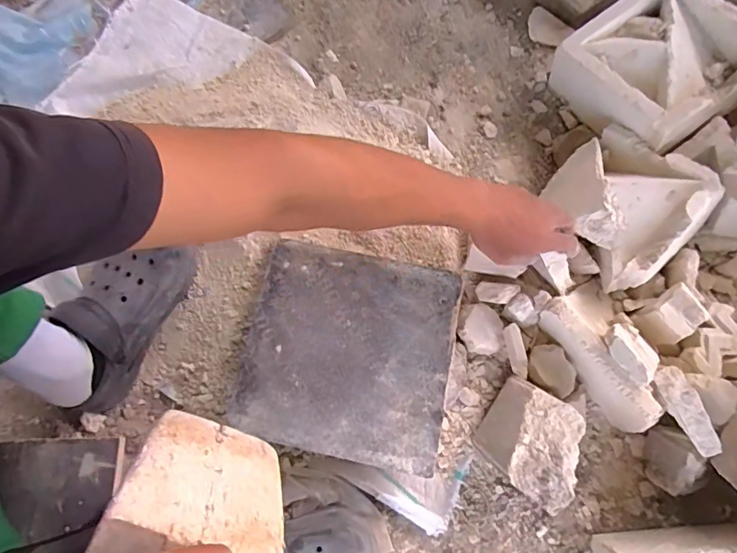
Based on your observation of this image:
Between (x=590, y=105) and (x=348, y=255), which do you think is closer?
(x=348, y=255)

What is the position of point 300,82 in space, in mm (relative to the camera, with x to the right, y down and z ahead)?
(-107, -306, 752)

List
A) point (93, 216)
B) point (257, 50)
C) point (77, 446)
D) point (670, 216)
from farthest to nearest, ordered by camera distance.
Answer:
1. point (257, 50)
2. point (670, 216)
3. point (77, 446)
4. point (93, 216)

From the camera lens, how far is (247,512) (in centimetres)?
31.0

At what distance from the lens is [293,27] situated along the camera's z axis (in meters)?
0.785

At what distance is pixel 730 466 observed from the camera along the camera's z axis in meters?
0.513

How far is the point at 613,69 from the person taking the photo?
2.100ft

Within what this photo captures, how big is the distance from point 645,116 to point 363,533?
61.2cm

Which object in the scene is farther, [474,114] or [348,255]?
[474,114]

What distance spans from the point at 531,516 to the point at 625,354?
230 millimetres

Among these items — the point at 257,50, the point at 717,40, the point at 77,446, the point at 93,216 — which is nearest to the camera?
the point at 93,216

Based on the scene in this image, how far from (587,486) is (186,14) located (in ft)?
3.006

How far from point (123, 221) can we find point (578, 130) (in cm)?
67.6

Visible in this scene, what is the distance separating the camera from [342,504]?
1.896ft

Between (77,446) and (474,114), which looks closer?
(77,446)

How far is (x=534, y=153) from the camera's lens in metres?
0.712

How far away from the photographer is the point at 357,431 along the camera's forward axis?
546 mm

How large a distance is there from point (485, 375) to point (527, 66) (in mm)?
485

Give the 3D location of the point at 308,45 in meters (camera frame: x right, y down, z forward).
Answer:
(-0.101, -0.385, 0.796)

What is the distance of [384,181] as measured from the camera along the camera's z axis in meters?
0.343

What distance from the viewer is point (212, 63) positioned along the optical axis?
30.19 inches

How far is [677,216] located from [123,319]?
0.667 m

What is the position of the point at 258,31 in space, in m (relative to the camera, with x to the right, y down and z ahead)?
(-0.183, -0.407, 0.791)
